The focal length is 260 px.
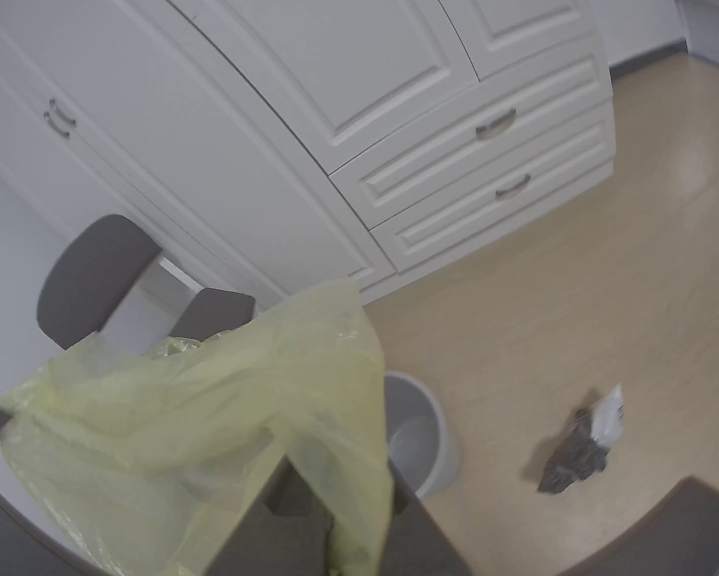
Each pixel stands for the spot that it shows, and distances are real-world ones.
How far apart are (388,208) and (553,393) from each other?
1.838 ft

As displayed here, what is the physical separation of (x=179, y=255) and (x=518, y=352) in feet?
3.08

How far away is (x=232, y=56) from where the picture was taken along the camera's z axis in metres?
0.34

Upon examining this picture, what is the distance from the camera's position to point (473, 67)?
0.41 meters

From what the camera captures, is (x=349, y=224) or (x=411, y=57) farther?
(x=349, y=224)

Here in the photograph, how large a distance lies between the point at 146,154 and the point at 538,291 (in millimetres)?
1012

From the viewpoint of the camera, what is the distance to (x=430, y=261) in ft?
2.57

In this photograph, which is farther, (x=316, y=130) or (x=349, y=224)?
(x=349, y=224)

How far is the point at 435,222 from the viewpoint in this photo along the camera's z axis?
67.4cm

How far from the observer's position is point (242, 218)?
1.976 feet

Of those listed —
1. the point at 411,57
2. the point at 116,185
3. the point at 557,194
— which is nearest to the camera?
the point at 411,57

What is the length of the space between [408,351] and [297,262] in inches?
15.84

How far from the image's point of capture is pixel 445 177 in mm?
582

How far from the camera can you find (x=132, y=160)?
0.43 metres

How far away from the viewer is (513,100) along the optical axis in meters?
0.45

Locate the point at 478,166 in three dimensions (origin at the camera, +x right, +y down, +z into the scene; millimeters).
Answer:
(294, -290, 566)

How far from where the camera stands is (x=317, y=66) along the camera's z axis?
15.32 inches

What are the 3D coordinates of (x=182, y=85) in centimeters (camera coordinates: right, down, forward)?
(-34.8, -41.3, 35.7)

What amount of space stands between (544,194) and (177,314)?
1.29 meters

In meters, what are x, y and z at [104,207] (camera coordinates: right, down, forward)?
(-0.711, -0.228, 0.492)

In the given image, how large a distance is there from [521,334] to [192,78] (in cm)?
90.7

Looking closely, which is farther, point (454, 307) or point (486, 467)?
point (454, 307)

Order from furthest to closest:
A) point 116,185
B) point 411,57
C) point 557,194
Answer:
point 557,194, point 116,185, point 411,57
